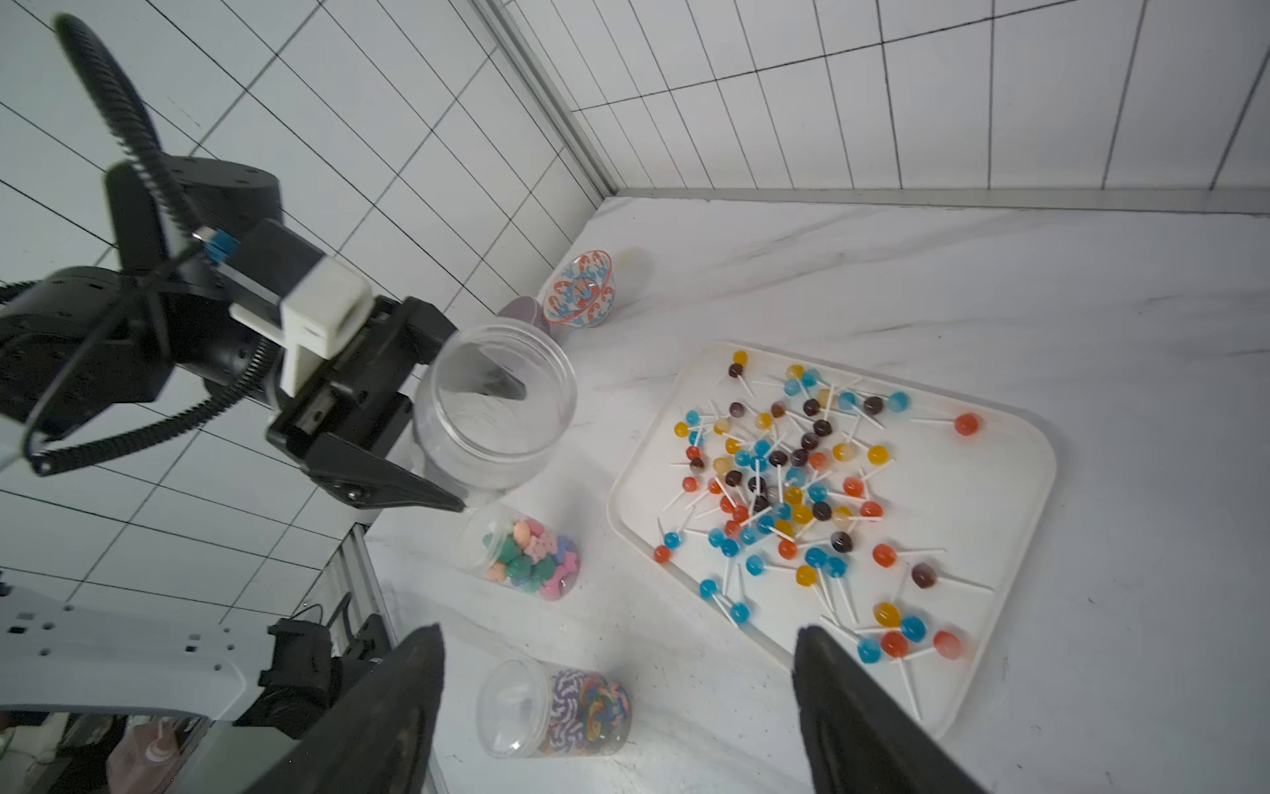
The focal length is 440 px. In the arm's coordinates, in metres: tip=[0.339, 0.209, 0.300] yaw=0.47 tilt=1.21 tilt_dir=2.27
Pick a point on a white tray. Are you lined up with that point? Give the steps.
White tray: pixel (1016, 496)
Going straight down, the gripper lands at: (846, 741)
Error right in the image ~ 0.143 m
Error up in the image ~ 0.117 m
Image right, in the arm's axes = (cos(yaw), sin(yaw)) = (cos(0.47), sin(0.47)) = (0.892, 0.453)
Image up, in the arm's axes = (-sin(yaw), cos(yaw)) = (-0.453, 0.892)
Move = error right * image right + error up * image up = 0.143 * (0.892, 0.453) + 0.117 * (-0.453, 0.892) = (0.075, 0.169) m
New position = tip + move = (0.339, 0.209) + (0.075, 0.169) = (0.414, 0.378) m
Distance to move = sqrt(0.075**2 + 0.169**2) = 0.185 m
Lined up (within 0.02 m)? 0.185 >= 0.02, so no
